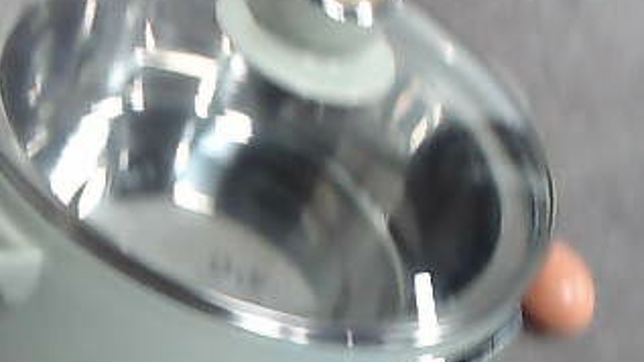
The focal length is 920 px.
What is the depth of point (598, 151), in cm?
69.0
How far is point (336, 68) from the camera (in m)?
0.313
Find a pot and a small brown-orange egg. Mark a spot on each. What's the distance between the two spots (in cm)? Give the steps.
Pot: pixel (232, 208), depth ≈ 48.3 cm
Small brown-orange egg: pixel (561, 293), depth ≈ 52.8 cm
Offset in the image plane ≈ 19.0 cm
Depth offset = 52.8 - 48.3 = 4.5 cm
Straight-line distance = sqrt(offset in the image plane^2 + depth offset^2) = sqrt(19.0^2 + 4.5^2) = 19.5 cm
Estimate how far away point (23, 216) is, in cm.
27.7
